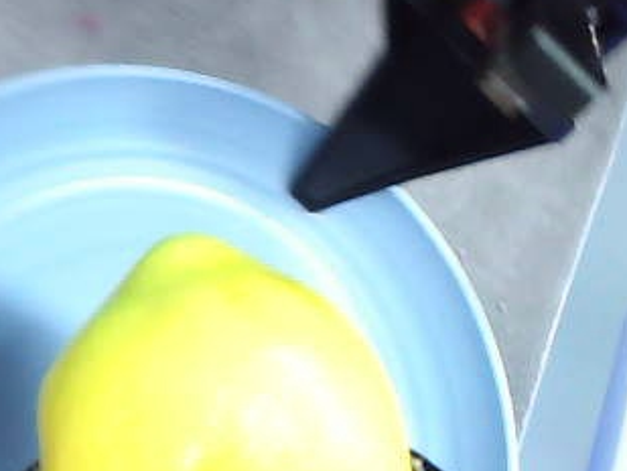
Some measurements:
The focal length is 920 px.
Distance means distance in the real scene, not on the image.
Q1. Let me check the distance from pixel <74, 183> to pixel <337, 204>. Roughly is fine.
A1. 8cm

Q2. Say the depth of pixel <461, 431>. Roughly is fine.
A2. 27cm

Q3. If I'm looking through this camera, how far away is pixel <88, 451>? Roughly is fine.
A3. 11cm

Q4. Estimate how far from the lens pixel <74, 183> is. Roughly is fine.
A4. 26cm

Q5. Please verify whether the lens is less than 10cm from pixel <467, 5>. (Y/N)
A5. N

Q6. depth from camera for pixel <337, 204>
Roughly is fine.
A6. 28cm

